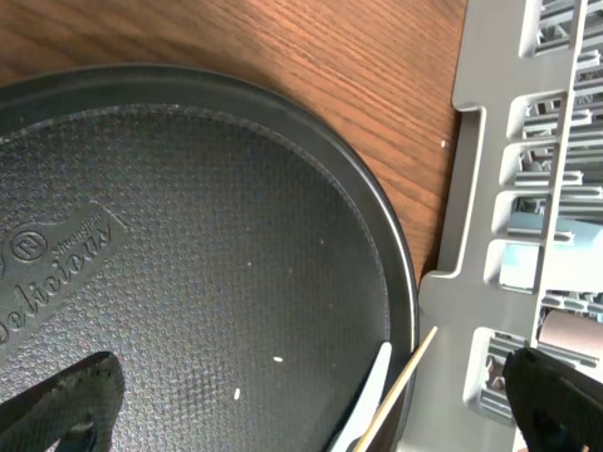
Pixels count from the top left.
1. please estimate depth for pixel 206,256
24 centimetres
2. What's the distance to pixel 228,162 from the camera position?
24 centimetres
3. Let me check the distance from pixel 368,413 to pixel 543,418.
26 centimetres
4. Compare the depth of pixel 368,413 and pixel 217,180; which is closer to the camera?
pixel 217,180
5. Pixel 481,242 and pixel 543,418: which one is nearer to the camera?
pixel 543,418
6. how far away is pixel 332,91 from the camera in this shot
29 centimetres
